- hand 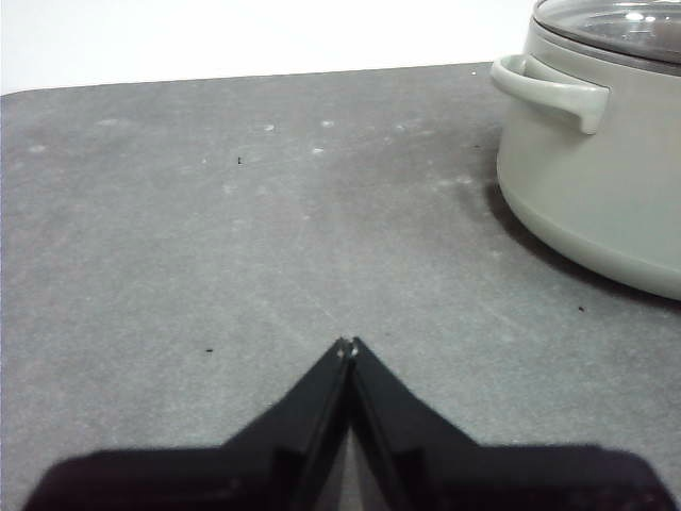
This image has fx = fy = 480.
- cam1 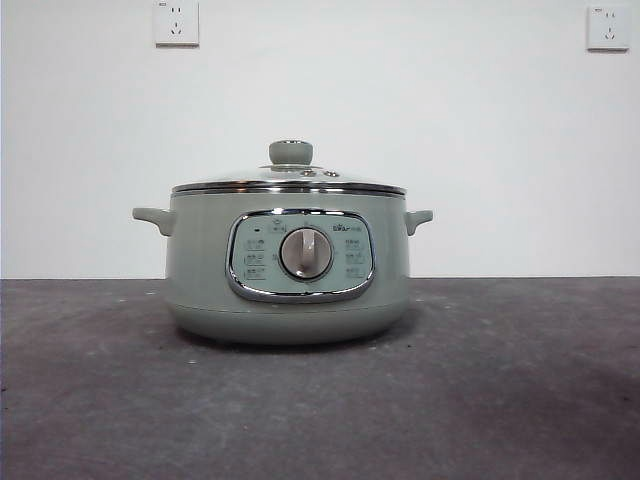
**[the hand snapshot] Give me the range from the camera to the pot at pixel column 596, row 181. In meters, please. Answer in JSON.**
{"answer_m": 0.271}

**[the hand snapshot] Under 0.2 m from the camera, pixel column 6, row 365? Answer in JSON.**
{"answer": false}

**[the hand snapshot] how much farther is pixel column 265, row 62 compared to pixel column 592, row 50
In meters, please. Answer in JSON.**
{"answer_m": 0.450}

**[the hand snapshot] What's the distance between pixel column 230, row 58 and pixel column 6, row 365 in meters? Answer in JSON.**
{"answer_m": 0.548}

